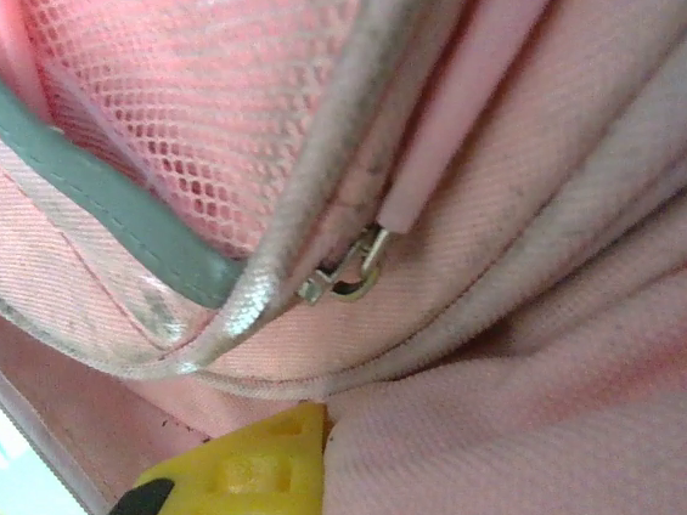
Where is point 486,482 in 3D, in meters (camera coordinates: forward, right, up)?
(0.051, 0.015, -0.024)

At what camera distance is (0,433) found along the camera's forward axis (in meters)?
0.50

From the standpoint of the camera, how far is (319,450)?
7.2 cm

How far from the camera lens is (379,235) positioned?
2.78 inches

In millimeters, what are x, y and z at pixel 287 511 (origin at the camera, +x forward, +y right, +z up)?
(57, -7, -31)

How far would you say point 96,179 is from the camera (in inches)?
2.92

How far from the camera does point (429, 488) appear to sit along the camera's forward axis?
0.173 ft

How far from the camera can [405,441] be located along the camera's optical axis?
0.06 m

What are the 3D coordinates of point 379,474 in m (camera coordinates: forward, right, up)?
(0.057, 0.004, -0.026)

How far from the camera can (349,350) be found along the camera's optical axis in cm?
9.0

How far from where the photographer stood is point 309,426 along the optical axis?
3.12 inches

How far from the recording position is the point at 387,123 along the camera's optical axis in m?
0.06
